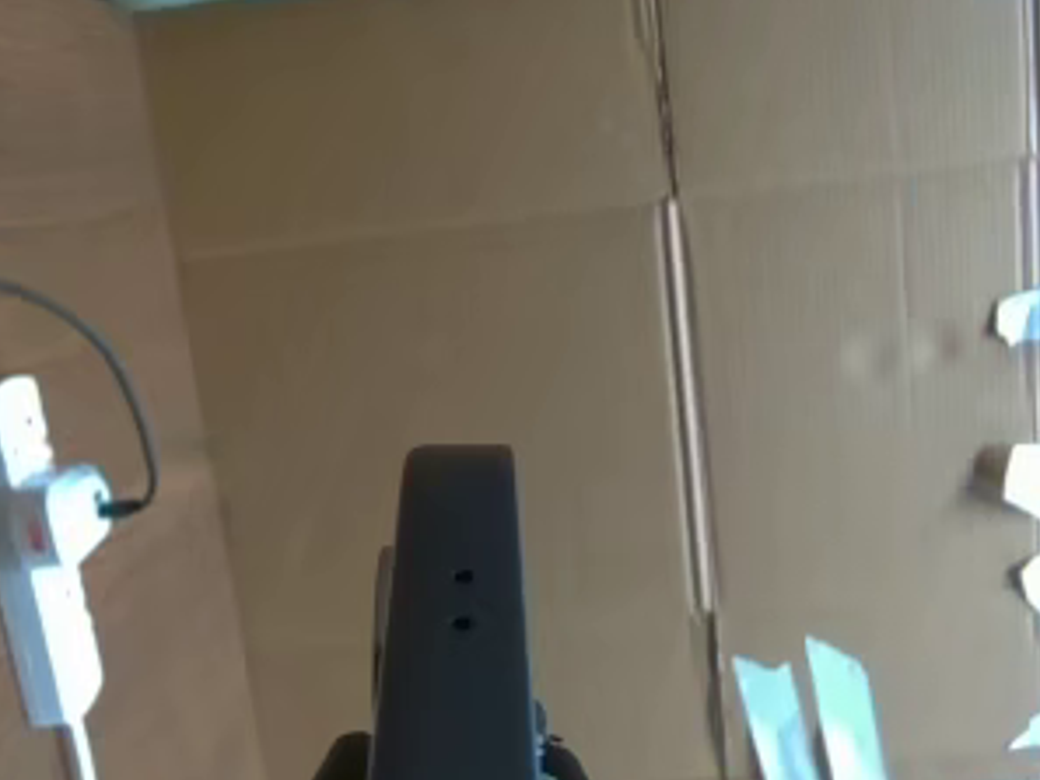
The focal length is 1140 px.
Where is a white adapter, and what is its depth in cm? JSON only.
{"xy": [43, 526], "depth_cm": 62.4}
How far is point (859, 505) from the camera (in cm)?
100.7
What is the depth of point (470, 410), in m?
1.014
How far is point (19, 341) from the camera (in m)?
0.711
